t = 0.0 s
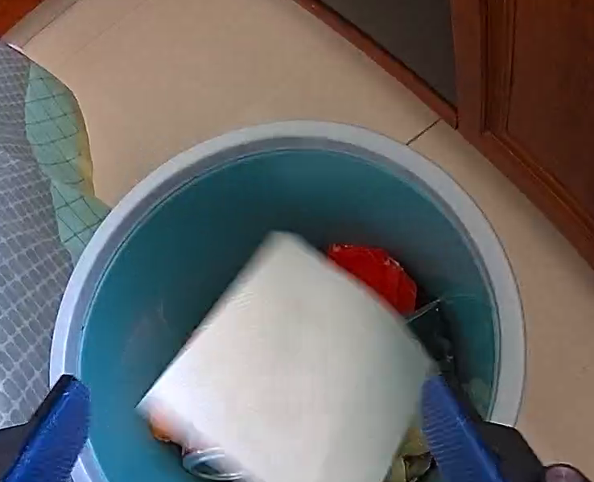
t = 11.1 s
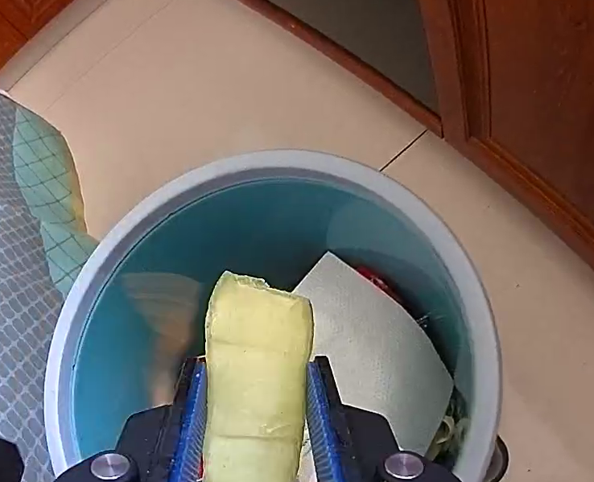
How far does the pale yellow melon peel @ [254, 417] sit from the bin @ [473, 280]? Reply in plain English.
In the real scene, the bin @ [473, 280] and the pale yellow melon peel @ [254, 417] are separated by 114 mm, point to point.
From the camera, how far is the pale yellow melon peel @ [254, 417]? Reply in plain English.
In this image, the depth of the pale yellow melon peel @ [254, 417] is roughly 120 mm.
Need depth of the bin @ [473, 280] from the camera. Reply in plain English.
Relative to the camera, the bin @ [473, 280] sits at a depth of 194 mm.
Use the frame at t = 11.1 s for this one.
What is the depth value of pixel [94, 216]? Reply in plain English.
In camera coordinates, pixel [94, 216] has a depth of 903 mm.
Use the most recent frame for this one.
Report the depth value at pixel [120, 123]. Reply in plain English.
The estimated depth of pixel [120, 123] from the camera is 985 mm.
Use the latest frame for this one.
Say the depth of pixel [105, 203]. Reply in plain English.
Pixel [105, 203] is at a depth of 905 mm.
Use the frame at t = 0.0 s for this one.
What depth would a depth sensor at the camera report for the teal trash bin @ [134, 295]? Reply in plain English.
The range from the camera to the teal trash bin @ [134, 295] is 288 mm.
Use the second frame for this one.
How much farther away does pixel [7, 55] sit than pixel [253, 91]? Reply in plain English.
Relative to the camera, pixel [7, 55] is deeper than pixel [253, 91] by 279 mm.
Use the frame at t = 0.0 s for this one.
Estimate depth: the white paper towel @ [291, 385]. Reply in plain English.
Measured from the camera, the white paper towel @ [291, 385] is 269 mm away.
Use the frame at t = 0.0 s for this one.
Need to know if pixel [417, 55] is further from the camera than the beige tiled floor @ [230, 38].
No
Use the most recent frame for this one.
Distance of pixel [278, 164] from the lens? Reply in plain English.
In camera coordinates, pixel [278, 164] has a depth of 250 mm.
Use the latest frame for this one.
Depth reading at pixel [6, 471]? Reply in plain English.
The z-distance from the camera to pixel [6, 471] is 101 mm.
